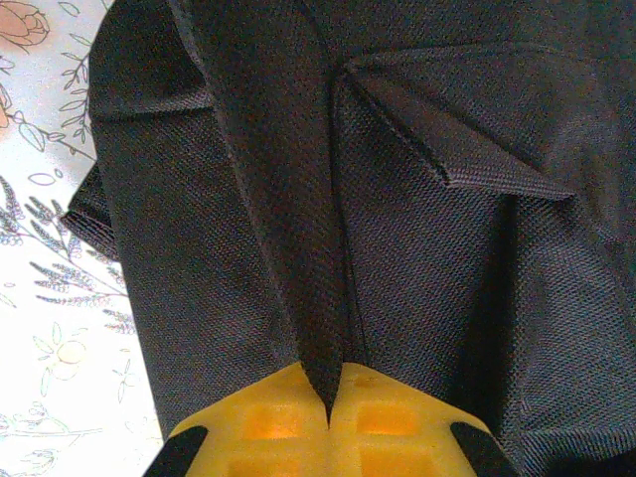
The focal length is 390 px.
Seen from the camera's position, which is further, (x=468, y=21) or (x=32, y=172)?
(x=32, y=172)

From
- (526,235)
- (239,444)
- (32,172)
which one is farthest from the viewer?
(32,172)

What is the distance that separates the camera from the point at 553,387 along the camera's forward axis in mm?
98

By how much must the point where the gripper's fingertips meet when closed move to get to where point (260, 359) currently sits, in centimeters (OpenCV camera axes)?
(-1.8, -0.2, 1.2)

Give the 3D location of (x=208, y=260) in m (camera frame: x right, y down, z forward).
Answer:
(-0.031, 0.006, 0.104)

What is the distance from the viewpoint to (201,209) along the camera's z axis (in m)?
0.103

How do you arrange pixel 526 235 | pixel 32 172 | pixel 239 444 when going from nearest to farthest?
pixel 239 444 < pixel 526 235 < pixel 32 172

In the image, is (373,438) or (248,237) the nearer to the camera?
(373,438)

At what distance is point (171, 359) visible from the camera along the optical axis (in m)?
0.110

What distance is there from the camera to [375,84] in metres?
0.093

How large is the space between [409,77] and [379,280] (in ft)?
0.170

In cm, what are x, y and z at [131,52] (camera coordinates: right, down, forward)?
(-5.1, -5.0, 10.3)

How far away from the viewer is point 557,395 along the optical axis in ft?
0.323

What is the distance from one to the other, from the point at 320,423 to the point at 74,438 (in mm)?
161

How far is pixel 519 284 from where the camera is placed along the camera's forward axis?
0.305 ft

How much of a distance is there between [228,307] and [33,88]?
128 mm

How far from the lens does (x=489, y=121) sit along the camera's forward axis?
0.328 ft

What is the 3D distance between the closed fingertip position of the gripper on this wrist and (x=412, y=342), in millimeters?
24

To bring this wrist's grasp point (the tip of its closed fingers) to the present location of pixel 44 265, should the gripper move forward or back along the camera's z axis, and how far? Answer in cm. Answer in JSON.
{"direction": "forward", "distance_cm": 6.5}

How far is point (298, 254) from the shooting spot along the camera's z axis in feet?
0.249

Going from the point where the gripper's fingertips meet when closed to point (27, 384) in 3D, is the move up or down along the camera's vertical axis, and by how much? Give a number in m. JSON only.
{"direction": "down", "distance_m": 0.026}

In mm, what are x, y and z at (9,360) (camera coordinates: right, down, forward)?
(-127, 49, 156)

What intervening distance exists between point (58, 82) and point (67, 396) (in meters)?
0.133

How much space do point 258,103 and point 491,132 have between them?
6.1cm

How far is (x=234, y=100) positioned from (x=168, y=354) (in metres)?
0.074

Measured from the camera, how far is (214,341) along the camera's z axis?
10.6 centimetres
